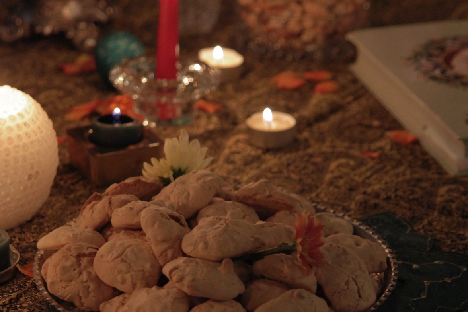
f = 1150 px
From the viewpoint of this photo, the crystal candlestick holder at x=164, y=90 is 101.4 cm away.
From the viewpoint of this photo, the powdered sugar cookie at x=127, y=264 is 69.1 cm away.
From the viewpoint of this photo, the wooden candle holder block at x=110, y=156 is 89.6 cm away.
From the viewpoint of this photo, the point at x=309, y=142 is 101.6 cm away.
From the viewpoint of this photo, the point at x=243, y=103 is 109.0 cm away.
